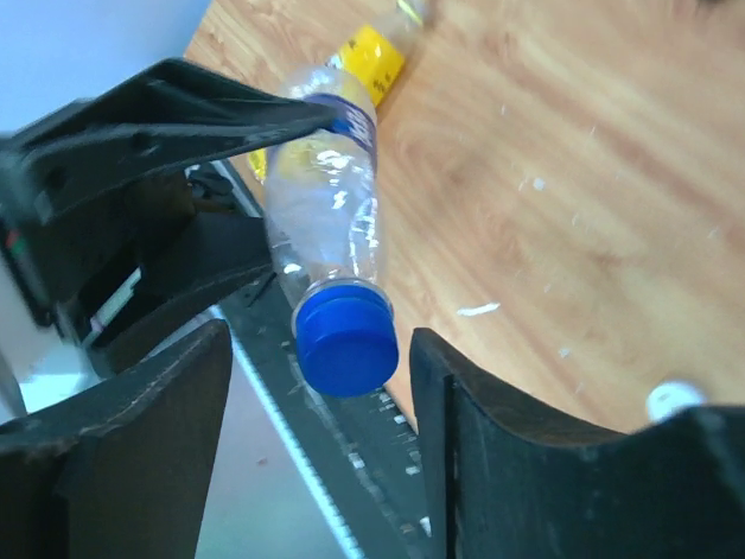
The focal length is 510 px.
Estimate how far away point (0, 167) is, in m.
0.153
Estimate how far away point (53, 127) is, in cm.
16.6
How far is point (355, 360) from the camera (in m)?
0.147
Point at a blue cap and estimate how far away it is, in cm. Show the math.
Position in the image: (345, 334)
Endpoints: (335, 287), (356, 395)
Size in the image = sqrt((356 - 335)^2 + (395 - 287)^2) = 110 px
Real size: about 3.3 cm
Depth = focal length * real size / size in the image = 510 * 3.3 / 110 = 15.3 cm
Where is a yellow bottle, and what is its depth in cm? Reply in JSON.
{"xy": [380, 45], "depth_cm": 44.3}
